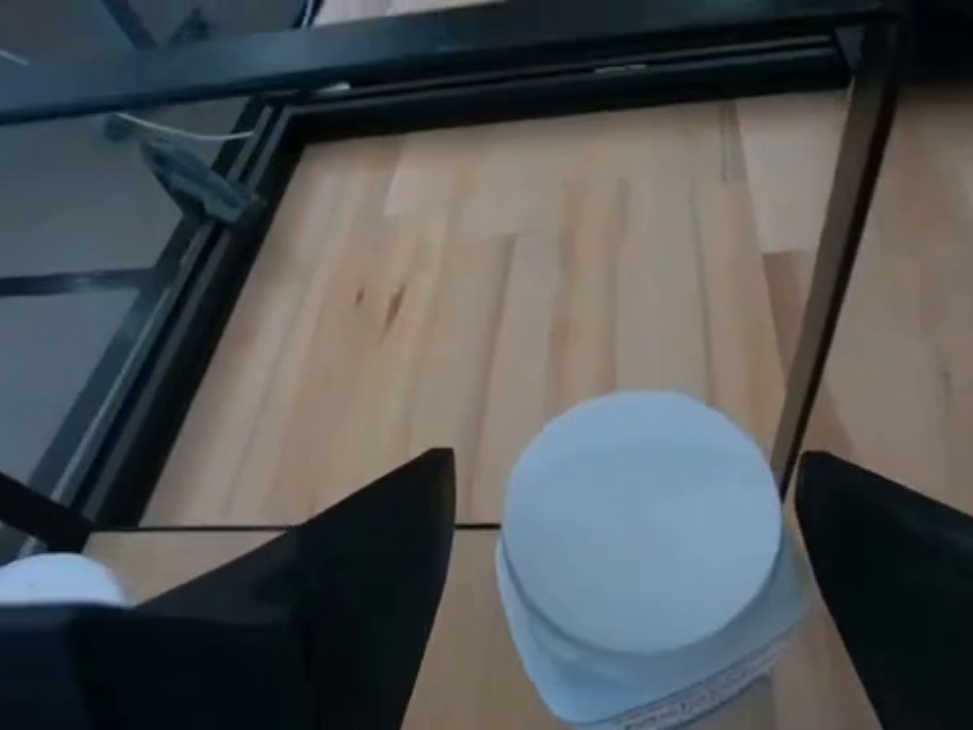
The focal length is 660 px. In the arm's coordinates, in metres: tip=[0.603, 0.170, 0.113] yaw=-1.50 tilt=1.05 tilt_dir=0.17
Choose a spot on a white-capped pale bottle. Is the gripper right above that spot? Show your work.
White-capped pale bottle: pixel (641, 532)
Going straight down, the gripper lands at: (640, 485)
Offset right in the picture: about 0.002 m
Offset up in the picture: about -0.019 m
Picture right, in the arm's axes = (cos(yaw), sin(yaw)) = (cos(-1.50), sin(-1.50)) = (0.071, -0.997)
Picture up, in the arm's axes = (-sin(yaw), cos(yaw)) = (0.997, 0.071)
Move = offset right * picture right + offset up * picture up = 0.002 * (0.071, -0.997) + (-0.019) * (0.997, 0.071) = (-0.019, -0.003) m
Goal = tip + move = (0.603, 0.170) + (-0.019, -0.003) = (0.584, 0.167) m
Distance to move = sqrt((-0.019)^2 + (-0.003)^2) = 0.019 m
Lined up (within 0.02 m)? 0.019 < 0.02, so yes
